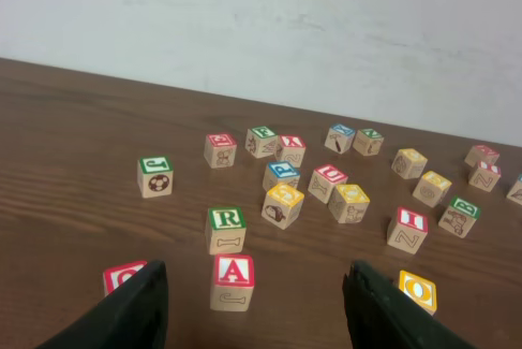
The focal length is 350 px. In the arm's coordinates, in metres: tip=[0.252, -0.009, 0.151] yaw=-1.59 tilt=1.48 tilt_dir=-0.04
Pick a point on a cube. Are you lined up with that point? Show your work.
Cube: at (234, 282)
Spot straight below the gripper: below the picture
Offset right in the picture ~ 0.012 m
Offset up in the picture ~ 0.104 m
Picture right, in the arm's axes = (cos(yaw), sin(yaw)) = (cos(-1.59), sin(-1.59)) = (-0.019, -1.000)
Picture up, in the arm's axes = (-sin(yaw), cos(yaw)) = (1.000, -0.019)
Move = offset right * picture right + offset up * picture up = 0.012 * (-0.019, -1.000) + 0.104 * (1.000, -0.019) = (0.104, -0.014) m
Target = tip + move = (0.252, -0.009) + (0.104, -0.014) = (0.356, -0.023) m
Length of the move = sqrt(0.104**2 + (-0.014)**2) = 0.105 m
Lined up (within 0.02 m)? 0.105 >= 0.02, so no
